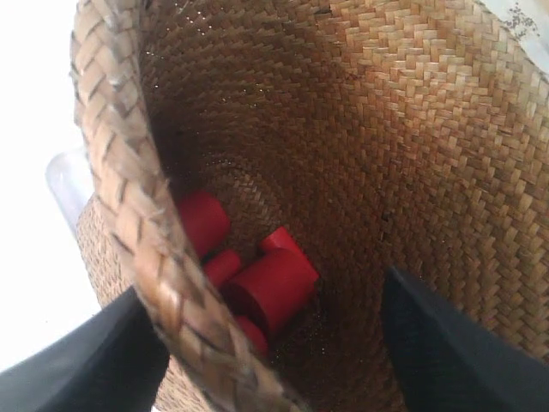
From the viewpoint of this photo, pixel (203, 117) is 29.5 centimetres away.
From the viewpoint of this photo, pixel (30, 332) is 27.6 centimetres away.
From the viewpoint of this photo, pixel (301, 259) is 32.5 centimetres away.
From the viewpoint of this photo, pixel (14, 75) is 34.9 centimetres away.
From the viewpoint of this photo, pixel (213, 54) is 25.3 centimetres away.
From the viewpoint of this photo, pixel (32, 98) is 34.7 centimetres away.
